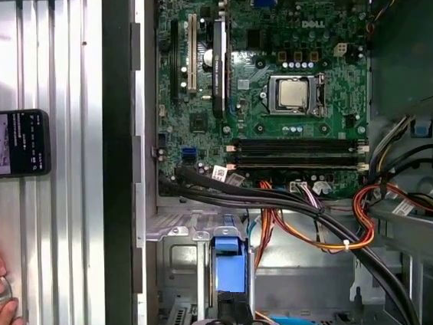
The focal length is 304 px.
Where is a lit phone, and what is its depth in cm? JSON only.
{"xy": [7, 144], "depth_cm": 36.1}
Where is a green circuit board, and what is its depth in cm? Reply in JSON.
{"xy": [276, 74], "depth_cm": 34.8}
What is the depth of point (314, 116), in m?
0.350
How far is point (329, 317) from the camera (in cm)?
36.9
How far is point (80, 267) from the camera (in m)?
0.377
